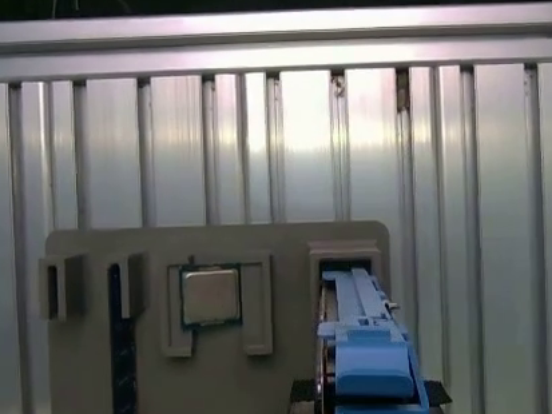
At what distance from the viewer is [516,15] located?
0.312 metres

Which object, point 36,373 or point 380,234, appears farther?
point 36,373

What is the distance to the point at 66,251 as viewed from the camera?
0.332 meters

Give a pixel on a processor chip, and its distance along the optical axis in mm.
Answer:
(209,294), 316 mm

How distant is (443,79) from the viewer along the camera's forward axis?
0.319 metres

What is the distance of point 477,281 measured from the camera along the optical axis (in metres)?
0.321

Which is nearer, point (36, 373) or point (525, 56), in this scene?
point (525, 56)

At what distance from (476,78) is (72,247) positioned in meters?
0.267

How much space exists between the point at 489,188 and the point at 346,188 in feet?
0.292

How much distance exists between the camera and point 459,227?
321 mm

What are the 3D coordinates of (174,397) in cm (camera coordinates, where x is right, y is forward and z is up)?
(-6.0, 32.7, -11.5)

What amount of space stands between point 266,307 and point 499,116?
0.605 feet

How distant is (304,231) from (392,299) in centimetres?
6.9

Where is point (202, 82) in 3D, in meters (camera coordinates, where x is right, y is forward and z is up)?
(-0.046, 0.339, 0.079)

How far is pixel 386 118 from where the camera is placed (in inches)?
12.75

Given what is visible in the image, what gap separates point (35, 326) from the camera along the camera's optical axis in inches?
13.61

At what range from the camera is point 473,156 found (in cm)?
32.2
